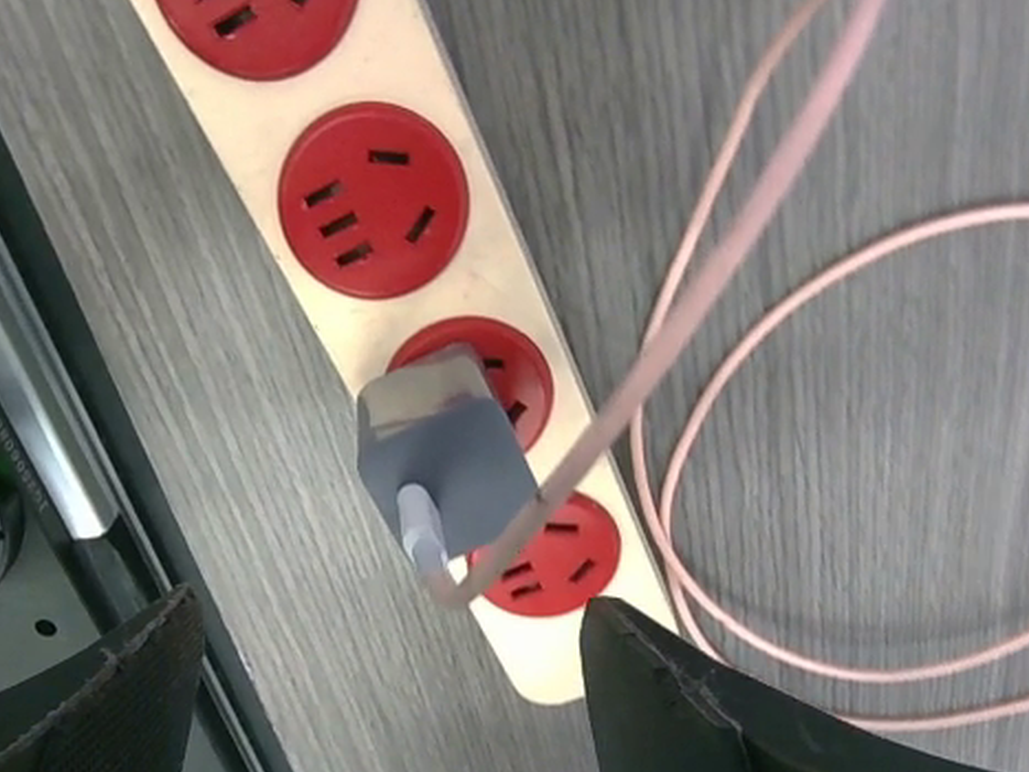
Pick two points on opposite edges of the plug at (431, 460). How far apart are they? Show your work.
True size ≈ 2.8 cm
Edge pixels: (368, 492), (510, 421)
Size in the image = √((510 - 368)² + (492 - 421)²) = 159 px
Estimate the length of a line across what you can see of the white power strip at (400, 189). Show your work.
True size ≈ 4.6 cm
Edge pixels: (275, 260), (481, 145)
Size in the image = √((481 - 275)² + (260 - 145)²) = 236 px
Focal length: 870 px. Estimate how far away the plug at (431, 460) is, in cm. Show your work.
Distance from the camera = focal length × true size / size in the image = 870 × 2.8 / 159 = 15.3 cm
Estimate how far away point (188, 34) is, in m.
0.15
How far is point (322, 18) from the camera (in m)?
0.15
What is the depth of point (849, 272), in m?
0.20
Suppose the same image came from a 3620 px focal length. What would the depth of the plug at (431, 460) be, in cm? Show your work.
Distance from the camera = focal length × true size / size in the image = 3620 × 2.8 / 159 = 63.7 cm
